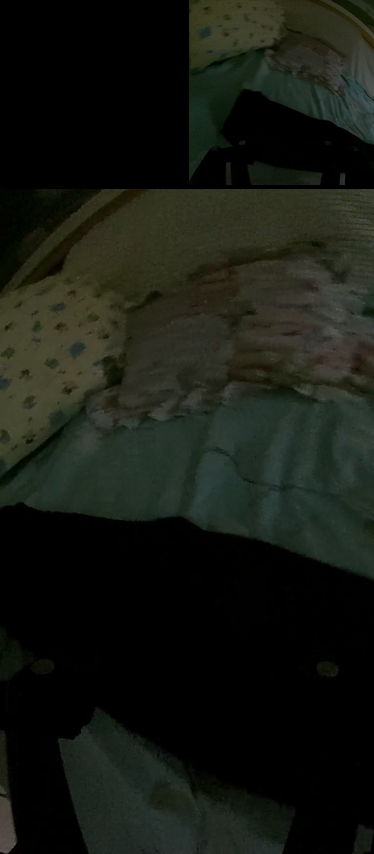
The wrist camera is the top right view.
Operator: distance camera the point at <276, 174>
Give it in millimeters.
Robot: 156 mm
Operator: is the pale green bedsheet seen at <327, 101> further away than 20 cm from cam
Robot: Yes
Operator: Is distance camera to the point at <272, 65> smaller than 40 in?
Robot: Yes
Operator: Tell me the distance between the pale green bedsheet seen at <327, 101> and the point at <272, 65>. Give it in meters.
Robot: 0.285 m
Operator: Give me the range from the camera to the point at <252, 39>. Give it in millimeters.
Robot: 319 mm
